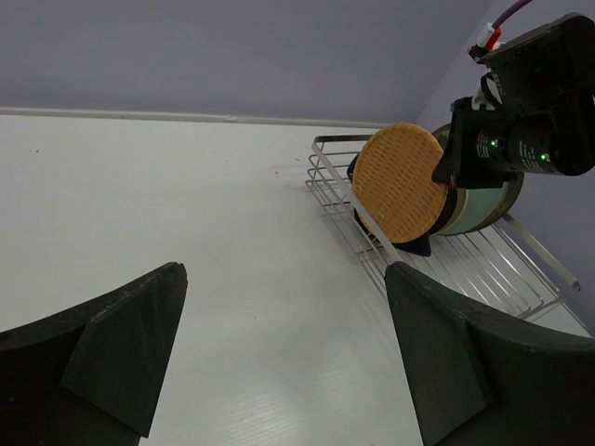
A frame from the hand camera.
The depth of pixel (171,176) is 59.2 cm.
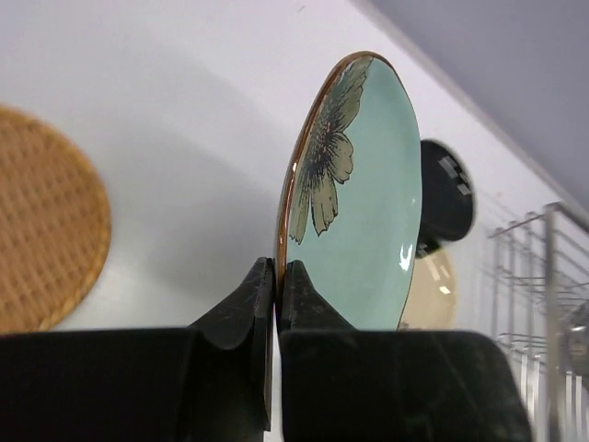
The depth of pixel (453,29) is 55.7 cm.
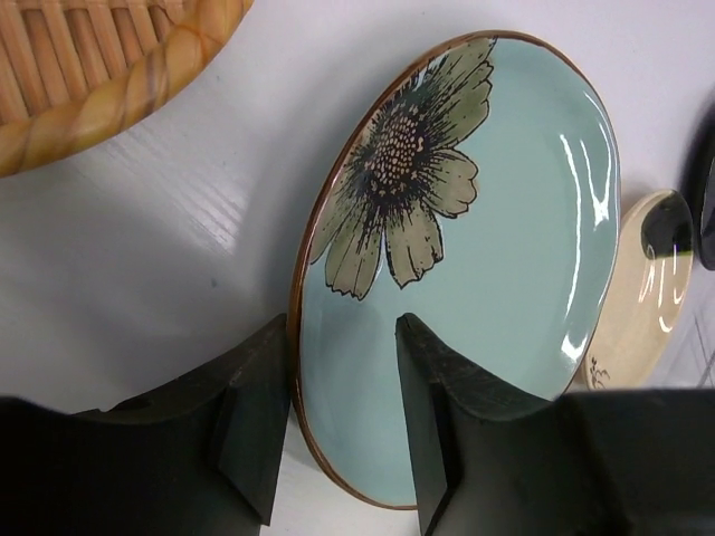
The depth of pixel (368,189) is 14.7 cm.
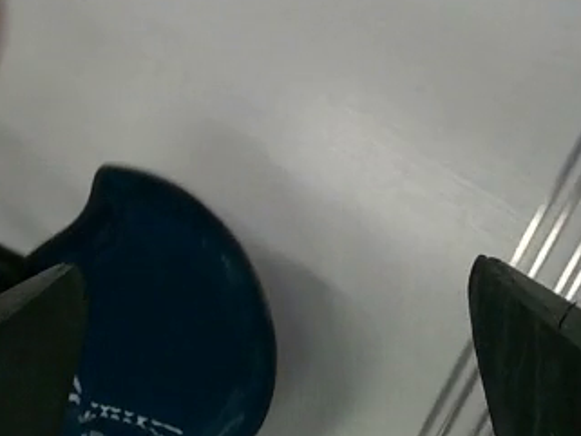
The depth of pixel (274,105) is 45.5 cm.
